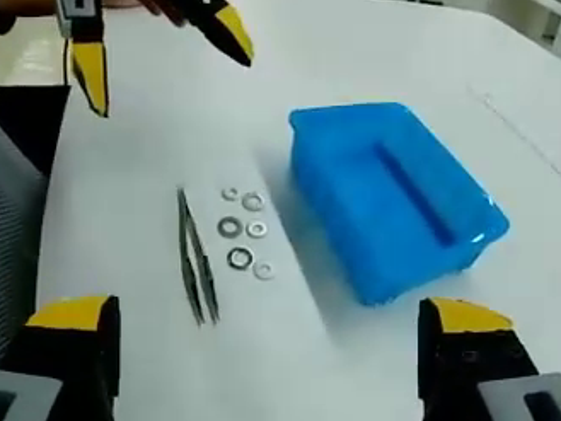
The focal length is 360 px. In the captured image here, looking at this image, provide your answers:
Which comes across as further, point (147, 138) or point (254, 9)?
point (254, 9)

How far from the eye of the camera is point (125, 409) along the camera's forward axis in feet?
0.56

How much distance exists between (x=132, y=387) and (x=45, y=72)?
83.58 inches

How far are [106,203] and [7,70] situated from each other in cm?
220.0

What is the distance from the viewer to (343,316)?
23.5 cm

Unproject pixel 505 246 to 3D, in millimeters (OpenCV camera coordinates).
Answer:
(206, 42, 286)

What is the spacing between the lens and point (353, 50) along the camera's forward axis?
53.0 cm

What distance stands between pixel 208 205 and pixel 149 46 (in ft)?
1.05

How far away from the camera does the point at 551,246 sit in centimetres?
28.9

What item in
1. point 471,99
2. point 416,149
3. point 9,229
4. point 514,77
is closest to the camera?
point 9,229

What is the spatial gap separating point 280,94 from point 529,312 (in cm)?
35.2

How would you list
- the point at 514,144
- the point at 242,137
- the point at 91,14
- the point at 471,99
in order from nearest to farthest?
1. the point at 91,14
2. the point at 242,137
3. the point at 514,144
4. the point at 471,99

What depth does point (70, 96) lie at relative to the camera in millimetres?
357

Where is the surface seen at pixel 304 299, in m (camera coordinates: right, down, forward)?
(0.016, 0.061, 0.240)

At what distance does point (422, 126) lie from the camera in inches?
11.98

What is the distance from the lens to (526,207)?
325 millimetres

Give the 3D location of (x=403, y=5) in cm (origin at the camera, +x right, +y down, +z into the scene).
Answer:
(32.9, -52.0, 79.0)

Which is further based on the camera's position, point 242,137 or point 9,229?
point 242,137

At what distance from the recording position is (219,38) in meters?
0.23

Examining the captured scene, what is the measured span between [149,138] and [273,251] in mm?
169

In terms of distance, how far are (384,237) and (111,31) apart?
0.52 meters

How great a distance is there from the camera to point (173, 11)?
263 millimetres

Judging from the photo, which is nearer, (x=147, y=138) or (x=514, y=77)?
(x=147, y=138)
